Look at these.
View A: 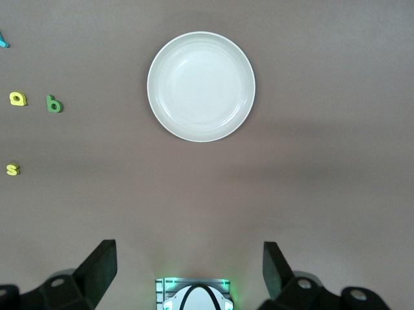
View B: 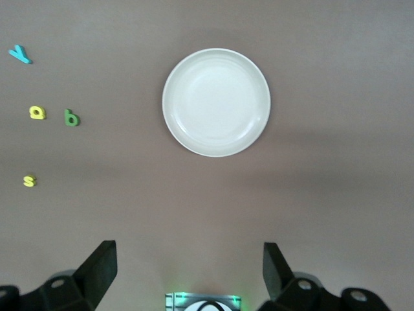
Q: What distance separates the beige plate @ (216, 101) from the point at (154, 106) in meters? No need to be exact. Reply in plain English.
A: The estimated distance from the point at (154, 106) to the beige plate @ (216, 101) is 0.12 meters.
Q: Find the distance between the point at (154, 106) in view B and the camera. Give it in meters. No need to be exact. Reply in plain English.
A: Looking through the camera, the point at (154, 106) in view B is about 0.49 meters away.
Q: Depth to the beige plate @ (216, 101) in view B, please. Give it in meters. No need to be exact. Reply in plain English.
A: The z-distance from the camera to the beige plate @ (216, 101) in view B is 0.48 meters.
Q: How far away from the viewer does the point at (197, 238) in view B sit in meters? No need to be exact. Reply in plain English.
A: The point at (197, 238) in view B is at a depth of 0.58 meters.
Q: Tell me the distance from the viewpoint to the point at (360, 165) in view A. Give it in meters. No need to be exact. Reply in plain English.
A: The picture puts the point at (360, 165) in view A at a depth of 0.54 meters.
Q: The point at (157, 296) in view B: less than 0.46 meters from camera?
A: no
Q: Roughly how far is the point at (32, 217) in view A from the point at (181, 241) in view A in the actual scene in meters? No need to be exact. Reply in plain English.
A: Taking depth into account, the point at (32, 217) in view A and the point at (181, 241) in view A are 0.35 meters apart.
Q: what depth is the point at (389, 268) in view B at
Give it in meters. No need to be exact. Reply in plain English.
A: Relative to the camera, the point at (389, 268) in view B sits at a depth of 0.59 meters.
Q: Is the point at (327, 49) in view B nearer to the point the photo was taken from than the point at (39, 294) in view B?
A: no
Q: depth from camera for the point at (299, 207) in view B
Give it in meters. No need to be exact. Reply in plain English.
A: The point at (299, 207) in view B sits 0.54 meters from the camera.
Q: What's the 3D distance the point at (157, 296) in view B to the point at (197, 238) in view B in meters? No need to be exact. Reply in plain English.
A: The vector from the point at (157, 296) in view B to the point at (197, 238) in view B has a length of 0.21 meters.
